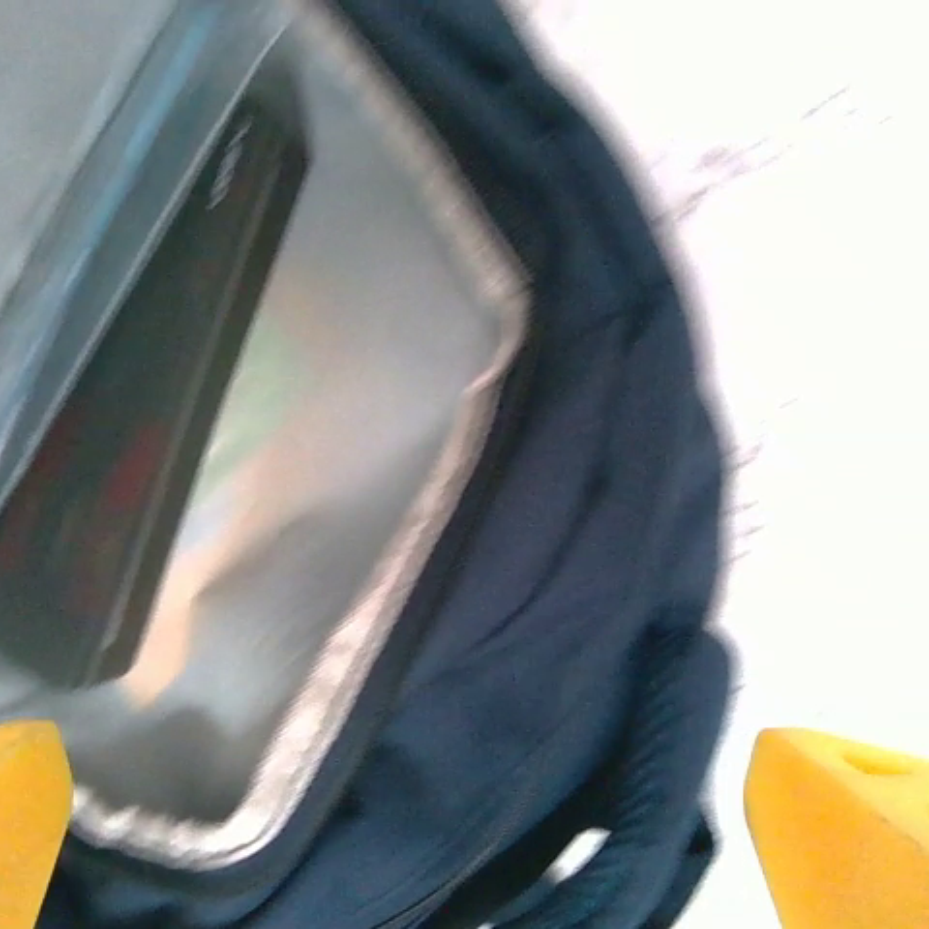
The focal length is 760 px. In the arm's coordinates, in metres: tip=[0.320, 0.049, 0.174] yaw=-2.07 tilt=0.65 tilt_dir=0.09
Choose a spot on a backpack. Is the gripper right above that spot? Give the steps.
Backpack: pixel (542, 691)
Where the gripper would land: (562, 644)
Gap right in the image ≈ -0.005 m
Gap up in the image ≈ -0.012 m
Image right, in the arm's axes = (cos(yaw), sin(yaw)) = (cos(-2.07), sin(-2.07)) = (-0.479, -0.878)
Image up, in the arm's axes = (-sin(yaw), cos(yaw)) = (0.878, -0.479)
Move = gap right · image right + gap up · image up = -0.005 · (-0.479, -0.878) + (-0.012) · (0.878, -0.479) = (-0.008, 0.010) m
Goal = tip + move = (0.320, 0.049) + (-0.008, 0.010) = (0.312, 0.059) m
Distance to move = √((-0.008)² + 0.010²) = 0.013 m
Lined up (within 0.02 m)? 0.013 < 0.02, so yes
